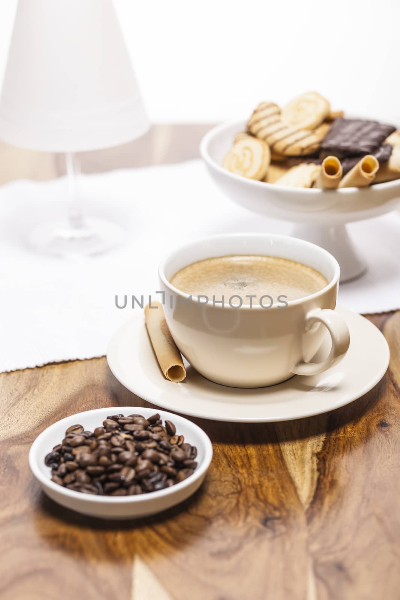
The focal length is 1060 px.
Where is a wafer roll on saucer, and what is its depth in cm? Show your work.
Position in the image: (164, 344)
Edges: (148, 304), (177, 381)
Apparent size = sqrt((177 - 148)**2 + (381 - 304)**2) = 82 px
Real size ~ 4.9 cm
Distance from the camera = focal length * real size / apparent size = 1060 * 4.9 / 82 = 63.3 cm
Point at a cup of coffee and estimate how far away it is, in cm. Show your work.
Position in the image: (253, 307)
Edges: (160, 289), (345, 325)
Apparent size = sqrt((345 - 160)**2 + (325 - 289)**2) = 188 px
Real size ~ 10.7 cm
Distance from the camera = focal length * real size / apparent size = 1060 * 10.7 / 188 = 60.3 cm
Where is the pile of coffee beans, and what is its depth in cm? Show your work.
Position in the image: (122, 457)
Edges: (44, 462), (197, 451)
Apparent size = sqrt((197 - 44)**2 + (462 - 451)**2) = 153 px
Real size ~ 7.7 cm
Distance from the camera = focal length * real size / apparent size = 1060 * 7.7 / 153 = 53.3 cm
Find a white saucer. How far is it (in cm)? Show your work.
Position in the image: (260, 399)
Edges: (119, 380), (382, 375)
Apparent size = sqrt((382 - 119)**2 + (380 - 375)**2) = 263 px
Real size ~ 14.9 cm
Distance from the camera = focal length * real size / apparent size = 1060 * 14.9 / 263 = 60.1 cm
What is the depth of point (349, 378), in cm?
60.3
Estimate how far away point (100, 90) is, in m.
0.787
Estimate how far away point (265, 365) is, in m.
0.590
